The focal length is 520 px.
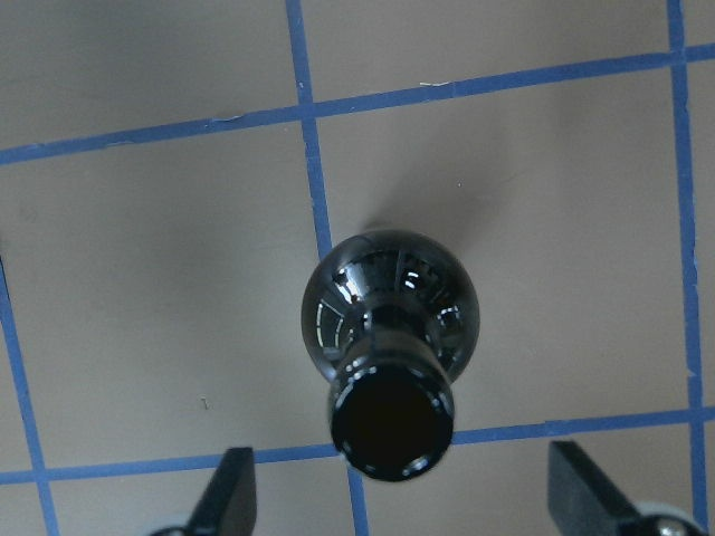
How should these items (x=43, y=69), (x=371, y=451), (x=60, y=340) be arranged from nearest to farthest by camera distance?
(x=371, y=451) → (x=43, y=69) → (x=60, y=340)

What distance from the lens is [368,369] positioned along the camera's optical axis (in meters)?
0.114

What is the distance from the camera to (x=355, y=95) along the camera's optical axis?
343 millimetres

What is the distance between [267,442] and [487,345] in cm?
17.4

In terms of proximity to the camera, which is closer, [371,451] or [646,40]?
[371,451]

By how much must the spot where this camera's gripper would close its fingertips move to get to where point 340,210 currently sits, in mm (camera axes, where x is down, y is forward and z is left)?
(-97, 193, 27)

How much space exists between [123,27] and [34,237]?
0.527 ft

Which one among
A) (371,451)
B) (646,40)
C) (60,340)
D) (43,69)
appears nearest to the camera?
(371,451)

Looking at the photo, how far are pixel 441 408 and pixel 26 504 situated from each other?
16.74 inches

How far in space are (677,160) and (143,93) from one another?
35.8 cm

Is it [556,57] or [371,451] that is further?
[556,57]

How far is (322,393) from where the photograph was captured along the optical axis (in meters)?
0.369

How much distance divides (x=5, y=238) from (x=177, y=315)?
0.137 meters

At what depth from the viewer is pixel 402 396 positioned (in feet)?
0.374

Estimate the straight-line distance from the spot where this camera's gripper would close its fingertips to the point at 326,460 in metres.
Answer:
0.234

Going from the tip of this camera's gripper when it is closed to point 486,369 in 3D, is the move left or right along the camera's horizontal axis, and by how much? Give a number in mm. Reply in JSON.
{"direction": "right", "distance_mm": 74}

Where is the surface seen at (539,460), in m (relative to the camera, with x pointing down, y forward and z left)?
(0.139, 0.365, -0.124)

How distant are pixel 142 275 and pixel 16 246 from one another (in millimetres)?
96

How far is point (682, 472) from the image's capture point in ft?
1.180

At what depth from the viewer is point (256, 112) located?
13.71 inches

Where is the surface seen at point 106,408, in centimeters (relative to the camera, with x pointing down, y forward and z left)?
(10.6, 38.2, 19.1)

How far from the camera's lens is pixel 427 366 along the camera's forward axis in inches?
4.58

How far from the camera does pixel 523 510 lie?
1.216 feet

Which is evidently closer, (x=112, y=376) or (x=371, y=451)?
(x=371, y=451)

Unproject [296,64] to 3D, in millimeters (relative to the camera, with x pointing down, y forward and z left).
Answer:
(-133, 343, 45)

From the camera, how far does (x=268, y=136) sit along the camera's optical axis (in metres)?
0.350

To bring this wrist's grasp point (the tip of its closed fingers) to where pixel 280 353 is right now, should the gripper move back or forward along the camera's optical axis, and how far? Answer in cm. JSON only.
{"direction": "forward", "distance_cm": 20.8}
